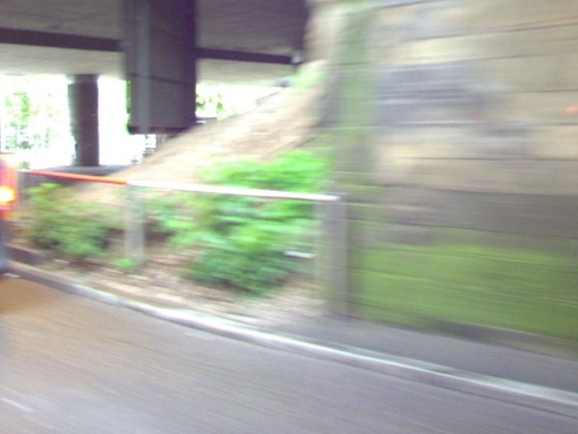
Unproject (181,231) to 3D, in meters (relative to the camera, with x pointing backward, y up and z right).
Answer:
(-7.70, -0.14, -1.08)

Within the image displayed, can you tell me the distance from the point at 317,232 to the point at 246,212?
1.04 meters

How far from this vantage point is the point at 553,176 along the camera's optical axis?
15.5ft

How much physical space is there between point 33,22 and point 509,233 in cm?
1614

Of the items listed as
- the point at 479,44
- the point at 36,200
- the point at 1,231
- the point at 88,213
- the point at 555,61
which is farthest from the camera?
the point at 88,213

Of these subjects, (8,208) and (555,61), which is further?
(8,208)

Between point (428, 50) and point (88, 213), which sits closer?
point (428, 50)

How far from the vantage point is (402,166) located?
5422mm

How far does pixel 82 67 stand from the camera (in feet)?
99.5

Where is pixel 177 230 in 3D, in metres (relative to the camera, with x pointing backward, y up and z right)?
(-7.74, -0.12, -1.12)

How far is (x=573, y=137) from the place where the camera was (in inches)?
181

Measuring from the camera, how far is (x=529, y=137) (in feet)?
15.7

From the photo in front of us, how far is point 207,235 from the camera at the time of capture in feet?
22.6

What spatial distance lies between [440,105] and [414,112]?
20 centimetres

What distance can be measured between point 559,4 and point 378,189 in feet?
5.79

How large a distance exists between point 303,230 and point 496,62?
2.32 metres

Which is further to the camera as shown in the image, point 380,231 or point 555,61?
point 380,231

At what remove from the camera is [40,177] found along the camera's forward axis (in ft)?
30.1

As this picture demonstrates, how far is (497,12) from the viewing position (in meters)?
4.89

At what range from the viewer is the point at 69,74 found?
3316 centimetres

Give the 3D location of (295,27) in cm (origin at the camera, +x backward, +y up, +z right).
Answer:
(-2000, 493, 15)

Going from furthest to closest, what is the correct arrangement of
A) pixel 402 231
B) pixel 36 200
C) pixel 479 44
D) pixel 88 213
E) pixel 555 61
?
pixel 88 213, pixel 36 200, pixel 402 231, pixel 479 44, pixel 555 61

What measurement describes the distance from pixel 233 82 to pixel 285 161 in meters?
33.0
